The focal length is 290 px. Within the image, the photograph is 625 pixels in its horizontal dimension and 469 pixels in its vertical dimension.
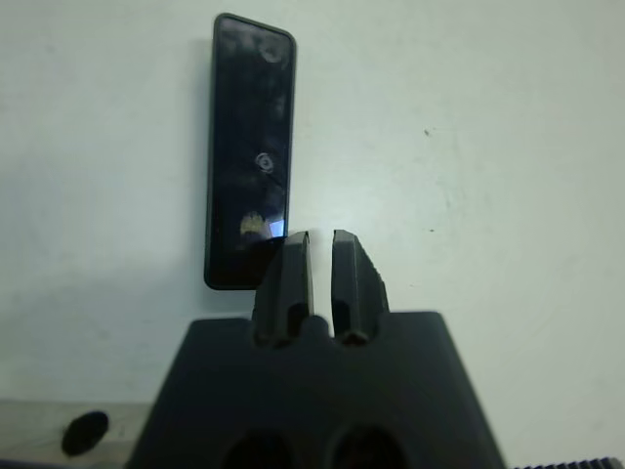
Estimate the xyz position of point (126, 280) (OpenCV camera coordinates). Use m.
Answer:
(-0.068, 0.011, 0.100)

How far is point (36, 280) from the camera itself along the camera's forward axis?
3.56 inches

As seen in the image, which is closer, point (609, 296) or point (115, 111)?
point (115, 111)

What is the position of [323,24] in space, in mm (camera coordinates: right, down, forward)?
(0, -93, 118)

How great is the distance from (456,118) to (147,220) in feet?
0.49

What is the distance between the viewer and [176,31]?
0.324 ft

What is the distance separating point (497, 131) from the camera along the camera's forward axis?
6.37 inches

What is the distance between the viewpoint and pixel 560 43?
0.585 ft

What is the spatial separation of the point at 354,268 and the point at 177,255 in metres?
0.07

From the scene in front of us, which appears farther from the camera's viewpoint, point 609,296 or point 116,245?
point 609,296

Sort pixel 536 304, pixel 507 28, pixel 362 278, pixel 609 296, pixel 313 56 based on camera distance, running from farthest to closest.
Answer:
pixel 609 296, pixel 536 304, pixel 507 28, pixel 313 56, pixel 362 278

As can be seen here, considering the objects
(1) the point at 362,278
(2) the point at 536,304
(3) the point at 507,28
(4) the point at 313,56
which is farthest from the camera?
(2) the point at 536,304

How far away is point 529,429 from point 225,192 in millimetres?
250

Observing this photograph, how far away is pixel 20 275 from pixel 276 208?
0.08m

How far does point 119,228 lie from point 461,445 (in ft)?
0.36

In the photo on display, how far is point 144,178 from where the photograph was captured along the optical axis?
9.9cm

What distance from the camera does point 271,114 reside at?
10.4cm

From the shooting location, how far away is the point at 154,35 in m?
0.10

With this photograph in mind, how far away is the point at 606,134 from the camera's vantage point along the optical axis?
0.684ft

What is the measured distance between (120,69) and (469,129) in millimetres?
156

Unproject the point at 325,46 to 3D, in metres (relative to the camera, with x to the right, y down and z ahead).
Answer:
(0.001, -0.084, 0.119)

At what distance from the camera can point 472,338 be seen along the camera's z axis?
169 millimetres
